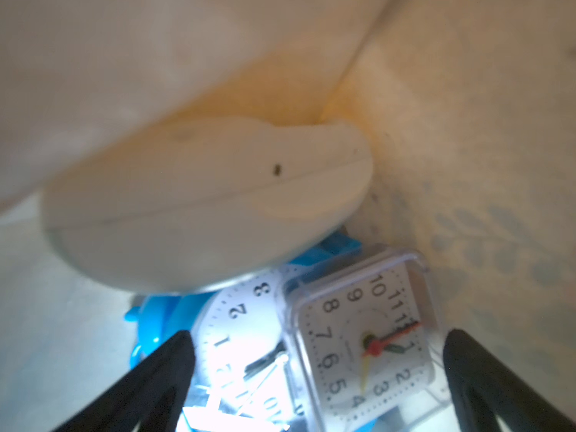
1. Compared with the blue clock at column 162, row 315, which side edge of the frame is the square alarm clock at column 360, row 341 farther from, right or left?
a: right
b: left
b
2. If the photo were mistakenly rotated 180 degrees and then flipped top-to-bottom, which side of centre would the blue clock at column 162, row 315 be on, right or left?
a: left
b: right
b
